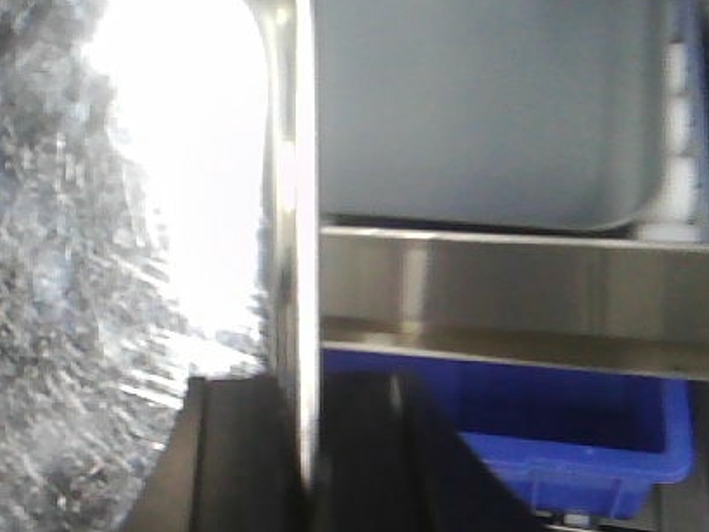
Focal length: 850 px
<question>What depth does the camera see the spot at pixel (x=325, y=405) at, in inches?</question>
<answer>~4.1 inches.</answer>
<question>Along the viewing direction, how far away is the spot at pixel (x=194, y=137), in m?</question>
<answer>~0.140 meters.</answer>
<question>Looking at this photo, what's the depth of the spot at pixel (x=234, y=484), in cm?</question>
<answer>~9.0 centimeters.</answer>
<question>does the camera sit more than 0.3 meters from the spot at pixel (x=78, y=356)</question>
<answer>No.</answer>
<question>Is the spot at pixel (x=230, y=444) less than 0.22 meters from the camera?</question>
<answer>Yes.</answer>
